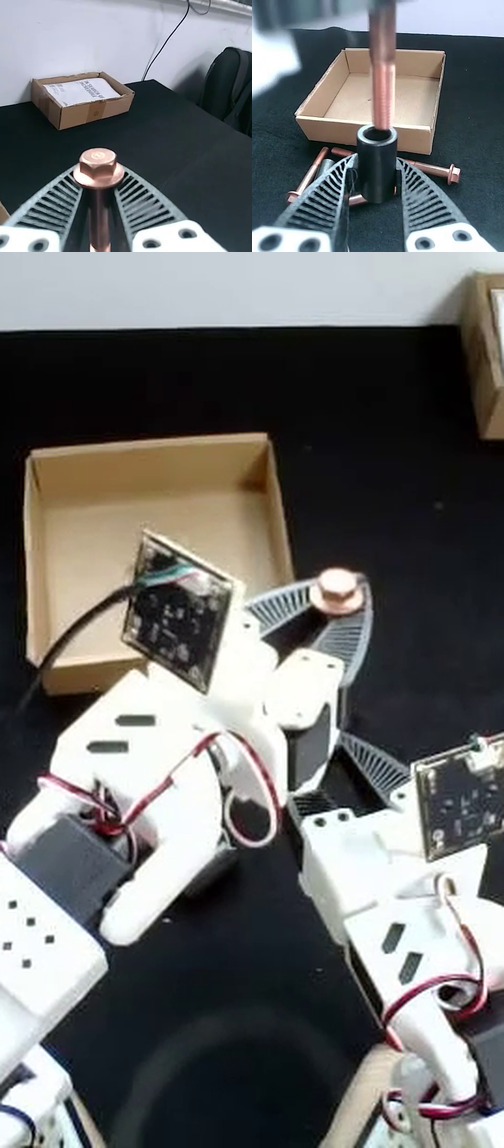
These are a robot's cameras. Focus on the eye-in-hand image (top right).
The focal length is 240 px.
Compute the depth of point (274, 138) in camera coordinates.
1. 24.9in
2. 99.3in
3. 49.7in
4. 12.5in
4. 12.5in
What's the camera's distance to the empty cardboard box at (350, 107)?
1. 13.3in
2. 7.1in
1. 13.3in
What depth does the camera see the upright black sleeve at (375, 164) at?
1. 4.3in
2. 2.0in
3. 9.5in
1. 4.3in
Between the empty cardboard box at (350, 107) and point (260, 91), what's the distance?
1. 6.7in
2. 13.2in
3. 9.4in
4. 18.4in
1. 6.7in
